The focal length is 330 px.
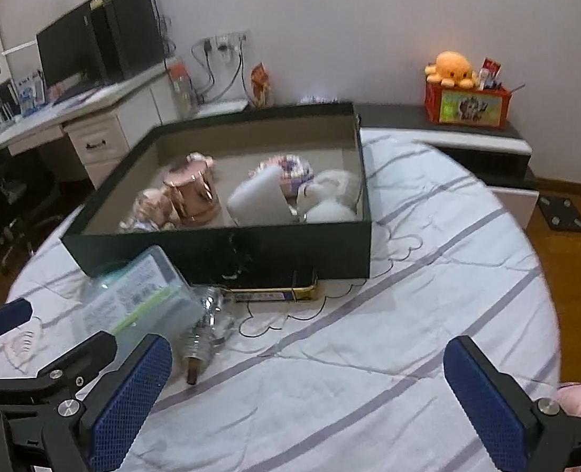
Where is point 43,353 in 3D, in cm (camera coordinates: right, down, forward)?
(-22.8, 10.4, 22.0)

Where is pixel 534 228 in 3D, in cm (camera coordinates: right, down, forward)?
(108.0, -4.3, 115.6)

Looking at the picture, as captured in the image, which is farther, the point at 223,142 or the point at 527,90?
the point at 527,90

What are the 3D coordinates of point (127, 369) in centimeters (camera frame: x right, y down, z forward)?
(-5.0, 3.9, 8.3)

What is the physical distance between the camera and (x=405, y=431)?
15.1 cm

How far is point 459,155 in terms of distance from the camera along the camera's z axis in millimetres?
1036

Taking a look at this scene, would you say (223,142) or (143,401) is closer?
(143,401)

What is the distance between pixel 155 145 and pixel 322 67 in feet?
3.578

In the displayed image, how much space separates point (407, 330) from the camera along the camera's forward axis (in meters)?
0.200

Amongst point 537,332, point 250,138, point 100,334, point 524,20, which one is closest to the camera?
point 100,334

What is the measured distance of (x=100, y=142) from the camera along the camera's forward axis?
1085 mm

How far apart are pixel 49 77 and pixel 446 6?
1.998m

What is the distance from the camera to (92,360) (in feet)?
0.434

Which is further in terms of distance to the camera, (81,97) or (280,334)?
(81,97)

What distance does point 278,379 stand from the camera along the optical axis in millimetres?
191

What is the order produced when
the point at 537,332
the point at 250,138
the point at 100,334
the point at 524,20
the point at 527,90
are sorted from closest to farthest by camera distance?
the point at 100,334, the point at 537,332, the point at 250,138, the point at 524,20, the point at 527,90

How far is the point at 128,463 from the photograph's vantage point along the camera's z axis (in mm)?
151

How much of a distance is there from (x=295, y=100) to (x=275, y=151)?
111.7cm

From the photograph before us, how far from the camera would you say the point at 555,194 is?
1.294 metres

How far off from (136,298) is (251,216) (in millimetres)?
117

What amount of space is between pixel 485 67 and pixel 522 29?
278 mm

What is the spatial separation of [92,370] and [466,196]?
1.101 ft

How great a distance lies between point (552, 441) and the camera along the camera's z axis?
0.144 feet
